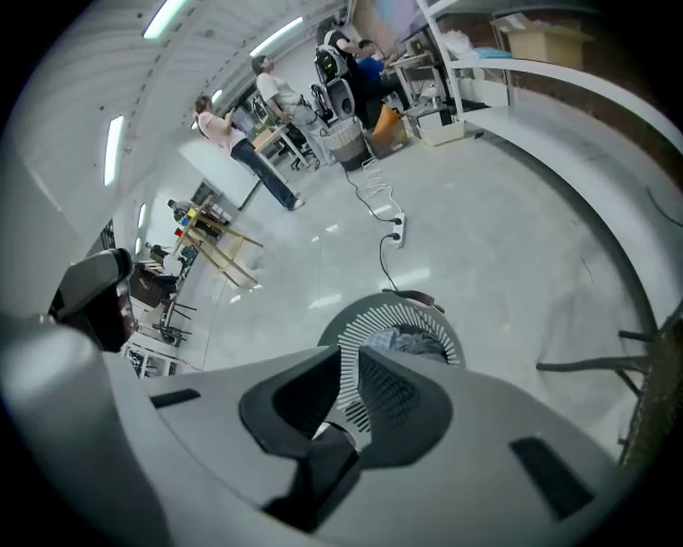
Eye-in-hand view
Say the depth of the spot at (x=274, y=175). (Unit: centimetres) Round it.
Approximately 142 centimetres.
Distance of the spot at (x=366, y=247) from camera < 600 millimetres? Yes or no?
no
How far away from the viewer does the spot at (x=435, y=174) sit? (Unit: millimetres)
About 890 millimetres.
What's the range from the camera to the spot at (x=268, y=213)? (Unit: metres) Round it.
2.15 metres, roughly.
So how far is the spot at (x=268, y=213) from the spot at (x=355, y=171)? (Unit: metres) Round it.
About 1.45 metres.
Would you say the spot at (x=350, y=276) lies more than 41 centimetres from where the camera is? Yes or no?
yes
